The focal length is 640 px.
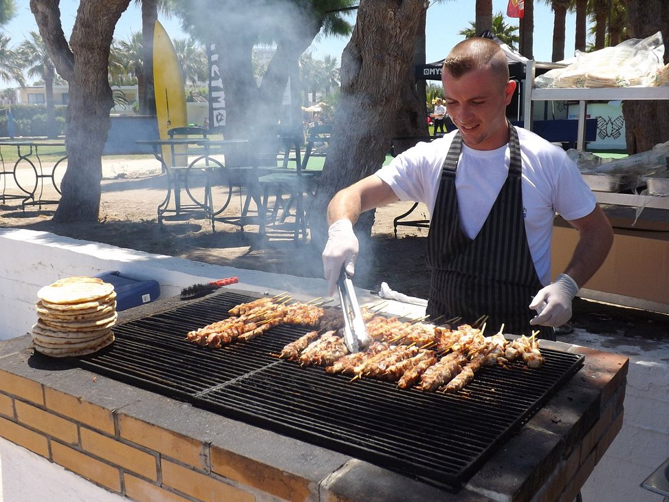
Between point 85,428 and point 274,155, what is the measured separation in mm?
8951

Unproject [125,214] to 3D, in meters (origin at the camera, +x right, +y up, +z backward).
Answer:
(-3.48, 0.62, -10.69)

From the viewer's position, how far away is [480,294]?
2702 mm

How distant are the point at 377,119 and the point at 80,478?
178 inches

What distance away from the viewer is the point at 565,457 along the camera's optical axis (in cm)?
186

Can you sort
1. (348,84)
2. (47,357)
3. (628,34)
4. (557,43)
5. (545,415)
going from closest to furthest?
(545,415) → (47,357) → (348,84) → (628,34) → (557,43)

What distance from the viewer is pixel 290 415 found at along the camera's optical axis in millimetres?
1933

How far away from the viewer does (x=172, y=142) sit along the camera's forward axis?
8475mm

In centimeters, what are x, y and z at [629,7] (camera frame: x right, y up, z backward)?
(451, 372, -960)

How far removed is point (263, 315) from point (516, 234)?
1131 mm

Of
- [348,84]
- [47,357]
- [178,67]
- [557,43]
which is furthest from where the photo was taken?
[557,43]

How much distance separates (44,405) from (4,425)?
13.3 inches

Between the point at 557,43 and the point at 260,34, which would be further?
the point at 557,43

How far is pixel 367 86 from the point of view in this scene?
239 inches

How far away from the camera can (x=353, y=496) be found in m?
1.54

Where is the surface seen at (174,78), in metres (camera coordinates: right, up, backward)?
(-3.29, 3.56, -13.16)

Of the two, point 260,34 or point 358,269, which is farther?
point 260,34

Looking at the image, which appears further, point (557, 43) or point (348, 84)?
point (557, 43)

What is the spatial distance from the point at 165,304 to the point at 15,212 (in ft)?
30.2

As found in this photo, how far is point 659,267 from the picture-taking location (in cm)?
427

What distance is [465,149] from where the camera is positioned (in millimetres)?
2765

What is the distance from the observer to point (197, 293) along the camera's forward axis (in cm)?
332

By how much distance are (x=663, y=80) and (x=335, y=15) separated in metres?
9.11
